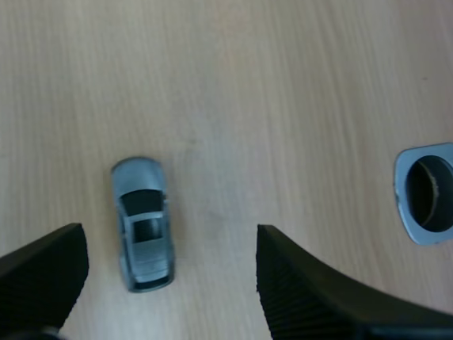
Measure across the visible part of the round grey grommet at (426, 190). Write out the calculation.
True size ≈ 7.0 cm
Endpoints: (426, 146), (426, 244)
Apparent size = 244 - 146 = 98 px
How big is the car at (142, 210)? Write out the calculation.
True size ≈ 6.7 cm
Endpoints: (137, 157), (150, 290)
Apparent size = √((150 - 137)² + (290 - 157)²) = 134 px
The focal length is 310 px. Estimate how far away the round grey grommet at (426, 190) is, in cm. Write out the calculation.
Depth = focal length · true size / apparent size = 310 · 7.0 / 98 = 22.1 cm
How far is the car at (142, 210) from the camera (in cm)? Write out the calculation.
Depth = focal length · true size / apparent size = 310 · 6.7 / 134 = 15.5 cm
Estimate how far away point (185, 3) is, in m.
0.188
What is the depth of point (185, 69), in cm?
18.3
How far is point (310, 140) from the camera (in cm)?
20.0
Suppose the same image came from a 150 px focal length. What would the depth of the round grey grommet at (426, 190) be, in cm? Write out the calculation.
Depth = focal length · true size / apparent size = 150 · 7.0 / 98 = 10.7 cm
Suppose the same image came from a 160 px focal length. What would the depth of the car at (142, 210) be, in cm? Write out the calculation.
Depth = focal length · true size / apparent size = 160 · 6.7 / 134 = 8.0 cm
